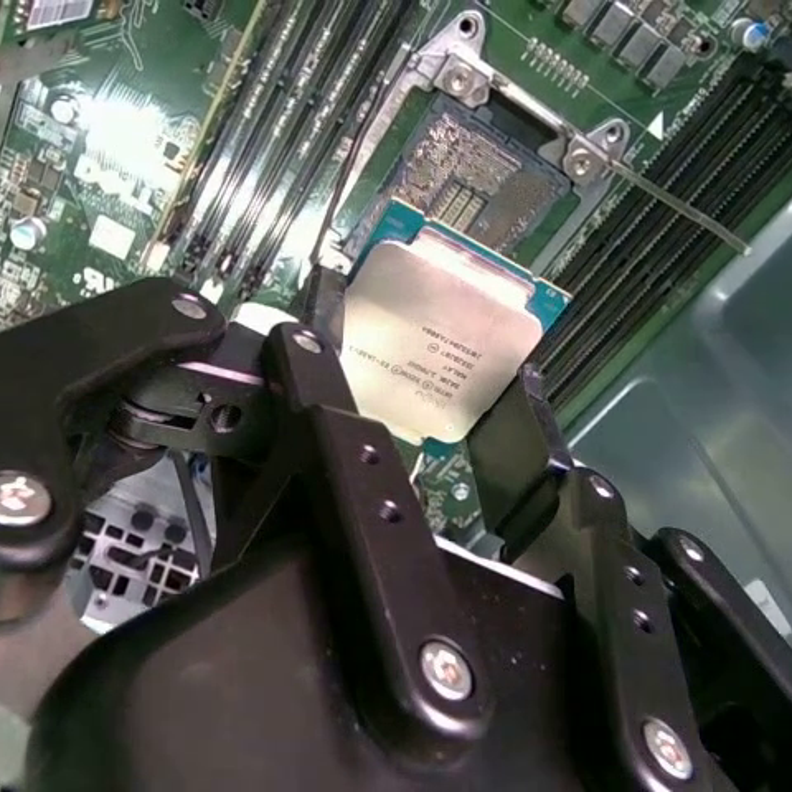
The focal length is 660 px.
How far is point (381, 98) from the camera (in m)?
0.196
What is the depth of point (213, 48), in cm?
19.0
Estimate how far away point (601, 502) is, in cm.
11.6
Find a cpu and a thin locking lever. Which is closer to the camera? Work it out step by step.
Cpu: at (443, 355), depth ≈ 14.5 cm
Thin locking lever: at (685, 215), depth ≈ 21.3 cm
Comparison: 14.5 < 21.3
Closer: cpu
